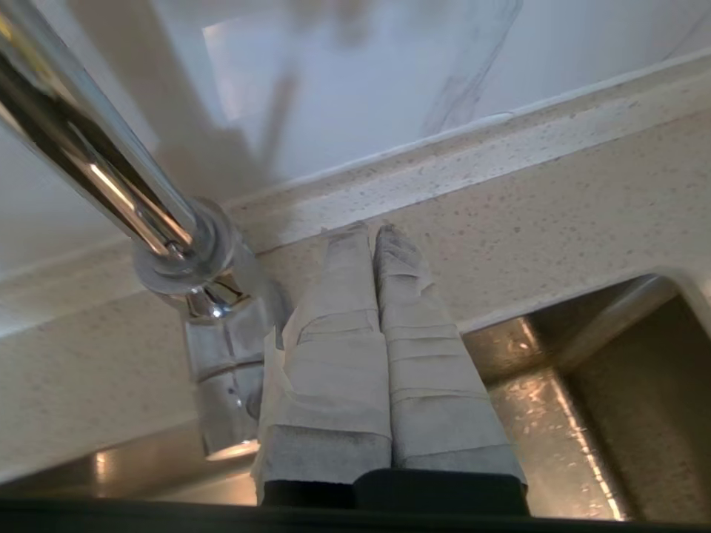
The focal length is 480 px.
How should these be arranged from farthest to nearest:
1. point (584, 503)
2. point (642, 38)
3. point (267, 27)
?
1. point (584, 503)
2. point (642, 38)
3. point (267, 27)

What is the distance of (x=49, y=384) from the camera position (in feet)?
0.976

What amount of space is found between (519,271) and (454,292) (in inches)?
1.63

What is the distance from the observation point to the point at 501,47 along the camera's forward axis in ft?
0.792

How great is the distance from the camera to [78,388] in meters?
0.296

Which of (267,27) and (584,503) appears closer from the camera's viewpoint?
(267,27)

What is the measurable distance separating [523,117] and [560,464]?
334 millimetres

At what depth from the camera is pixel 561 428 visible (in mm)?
471

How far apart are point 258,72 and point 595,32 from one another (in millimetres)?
175

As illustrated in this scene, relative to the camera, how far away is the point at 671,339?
1.075 feet

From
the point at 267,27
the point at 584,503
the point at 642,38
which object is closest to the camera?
the point at 267,27

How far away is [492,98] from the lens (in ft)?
0.893

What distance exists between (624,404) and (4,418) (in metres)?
0.469

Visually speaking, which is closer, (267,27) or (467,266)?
(267,27)

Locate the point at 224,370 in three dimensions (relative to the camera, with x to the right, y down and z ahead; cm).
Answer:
(-6.1, 4.8, 21.8)

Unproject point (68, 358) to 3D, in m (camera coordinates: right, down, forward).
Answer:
(-0.191, 0.061, 0.303)

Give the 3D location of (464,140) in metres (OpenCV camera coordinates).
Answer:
(0.065, -0.076, 0.293)

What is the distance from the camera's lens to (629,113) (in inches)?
12.22

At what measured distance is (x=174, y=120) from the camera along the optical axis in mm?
218

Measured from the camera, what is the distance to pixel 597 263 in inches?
11.64

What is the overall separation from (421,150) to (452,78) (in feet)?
0.170

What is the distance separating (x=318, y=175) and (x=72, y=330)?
0.197 m

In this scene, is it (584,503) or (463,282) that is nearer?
(463,282)
